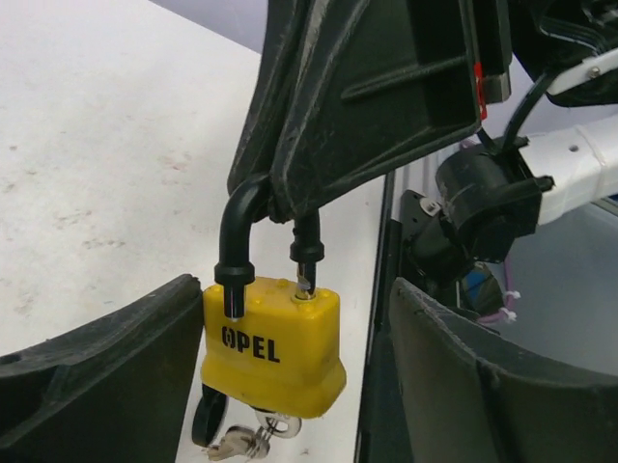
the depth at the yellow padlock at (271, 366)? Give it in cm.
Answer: Maybe 12.1 centimetres.
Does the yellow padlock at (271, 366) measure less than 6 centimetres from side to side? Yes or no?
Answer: yes
